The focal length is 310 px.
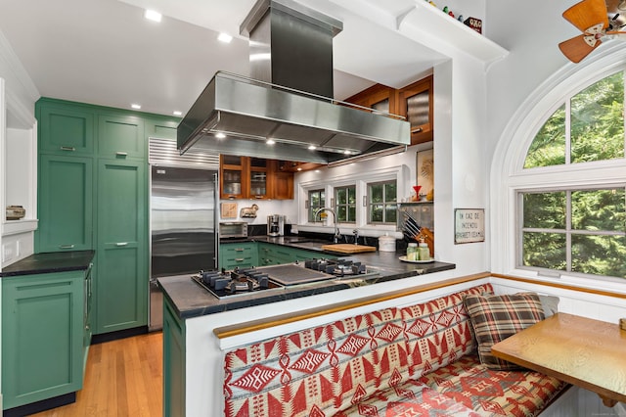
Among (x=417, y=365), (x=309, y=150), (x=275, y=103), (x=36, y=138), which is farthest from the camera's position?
(x=36, y=138)

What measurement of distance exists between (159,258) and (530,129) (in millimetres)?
3897

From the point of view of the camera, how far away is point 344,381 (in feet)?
4.96

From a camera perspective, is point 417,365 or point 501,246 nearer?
point 417,365

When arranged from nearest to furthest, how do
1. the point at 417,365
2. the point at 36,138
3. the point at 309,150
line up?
the point at 417,365, the point at 309,150, the point at 36,138

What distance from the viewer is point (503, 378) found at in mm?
1723

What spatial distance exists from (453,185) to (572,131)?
848mm

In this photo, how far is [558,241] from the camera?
2287 mm

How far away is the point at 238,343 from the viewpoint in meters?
1.41

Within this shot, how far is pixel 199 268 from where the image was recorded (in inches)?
155

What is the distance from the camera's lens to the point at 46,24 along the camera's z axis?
202 centimetres

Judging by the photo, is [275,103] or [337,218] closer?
[275,103]

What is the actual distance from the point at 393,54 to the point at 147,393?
318 centimetres

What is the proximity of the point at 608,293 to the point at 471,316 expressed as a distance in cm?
83

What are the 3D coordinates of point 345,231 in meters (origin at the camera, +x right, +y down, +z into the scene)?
(0.41, 0.29, 3.94)

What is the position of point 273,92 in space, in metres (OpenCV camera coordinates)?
(-0.18, -0.54, 1.45)

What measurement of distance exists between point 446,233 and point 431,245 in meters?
0.23

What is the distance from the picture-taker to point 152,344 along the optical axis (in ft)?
11.1

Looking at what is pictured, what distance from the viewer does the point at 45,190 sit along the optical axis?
3.19 meters

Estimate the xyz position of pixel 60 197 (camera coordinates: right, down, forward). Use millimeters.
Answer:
(-2645, -118, 3285)

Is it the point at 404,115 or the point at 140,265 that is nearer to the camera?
the point at 404,115

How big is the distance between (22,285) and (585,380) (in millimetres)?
3211

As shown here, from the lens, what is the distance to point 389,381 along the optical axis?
1.67m
